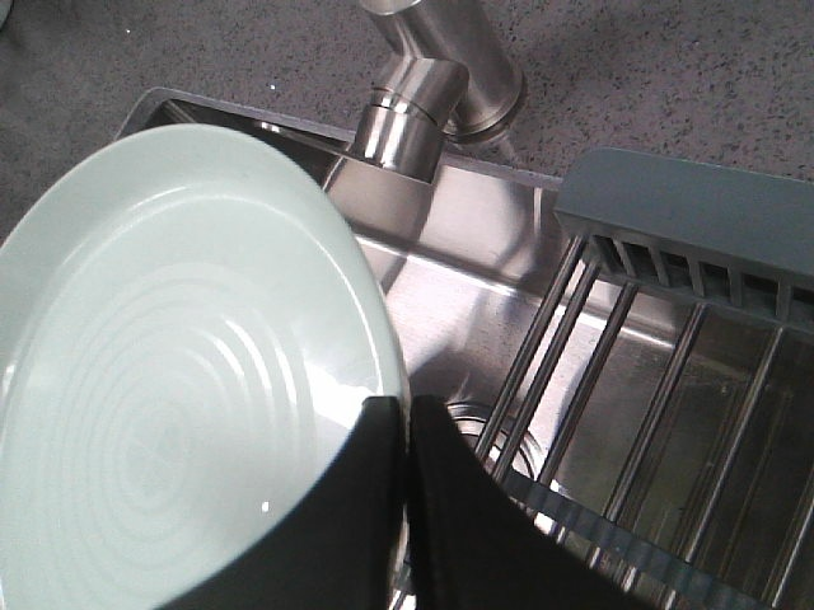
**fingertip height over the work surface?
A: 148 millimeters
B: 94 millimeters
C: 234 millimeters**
A

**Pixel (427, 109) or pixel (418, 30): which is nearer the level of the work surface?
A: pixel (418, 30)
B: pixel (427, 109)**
B

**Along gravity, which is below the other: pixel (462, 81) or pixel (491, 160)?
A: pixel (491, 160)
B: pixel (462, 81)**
A

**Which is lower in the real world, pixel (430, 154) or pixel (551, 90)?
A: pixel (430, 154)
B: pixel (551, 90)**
B

